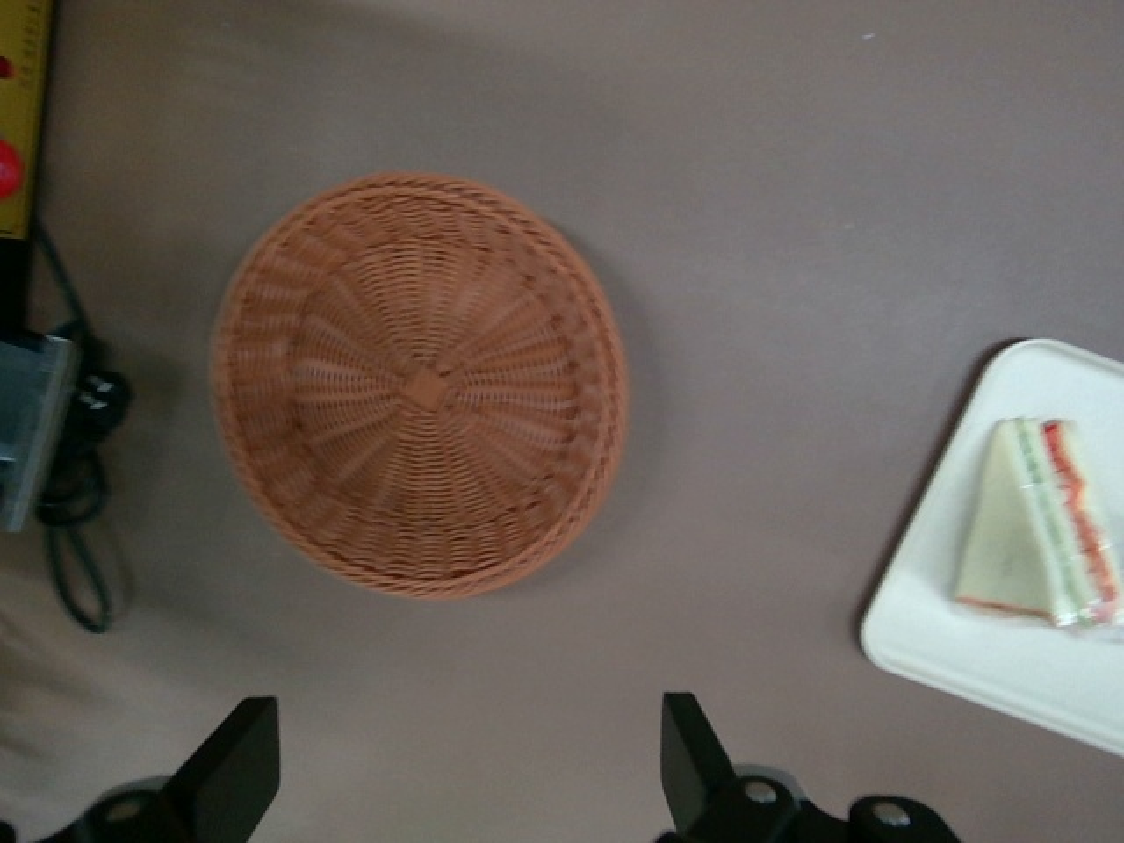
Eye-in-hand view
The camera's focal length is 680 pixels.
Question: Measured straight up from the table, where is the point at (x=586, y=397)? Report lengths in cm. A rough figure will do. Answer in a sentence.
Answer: It's 3 cm up.

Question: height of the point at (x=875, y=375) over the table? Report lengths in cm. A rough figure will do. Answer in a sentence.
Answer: Its height is 0 cm.

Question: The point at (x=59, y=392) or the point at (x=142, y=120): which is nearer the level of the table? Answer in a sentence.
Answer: It's the point at (x=142, y=120).

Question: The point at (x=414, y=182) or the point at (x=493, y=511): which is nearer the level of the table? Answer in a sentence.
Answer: The point at (x=493, y=511) is lower.

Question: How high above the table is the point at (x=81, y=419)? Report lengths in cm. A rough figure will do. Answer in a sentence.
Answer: Its height is 3 cm.

